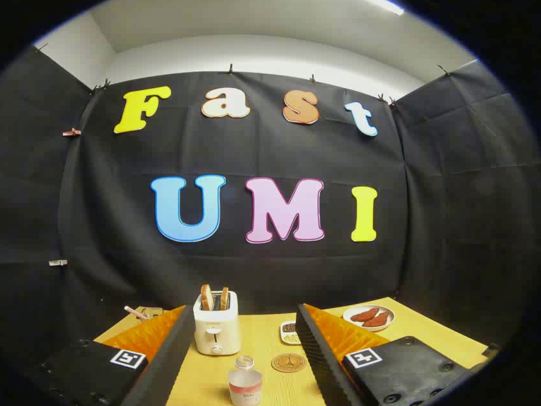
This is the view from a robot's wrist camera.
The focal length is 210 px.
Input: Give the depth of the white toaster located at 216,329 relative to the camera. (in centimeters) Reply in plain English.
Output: Close to 39.7 cm.
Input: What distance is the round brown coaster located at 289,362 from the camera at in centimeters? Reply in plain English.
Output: About 37.8 cm.
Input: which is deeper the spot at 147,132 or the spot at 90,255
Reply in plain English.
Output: It's the spot at 147,132.
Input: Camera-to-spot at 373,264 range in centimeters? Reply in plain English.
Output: Depth: 94.4 cm.
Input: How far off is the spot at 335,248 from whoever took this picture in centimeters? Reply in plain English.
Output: Roughly 90.0 cm.
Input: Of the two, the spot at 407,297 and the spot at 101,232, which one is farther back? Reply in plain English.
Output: The spot at 407,297 is farther.
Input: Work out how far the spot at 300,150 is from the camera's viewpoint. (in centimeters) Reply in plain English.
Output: Close to 95.8 cm.
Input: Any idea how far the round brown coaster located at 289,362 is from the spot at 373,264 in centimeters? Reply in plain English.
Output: Approximately 74.5 cm.
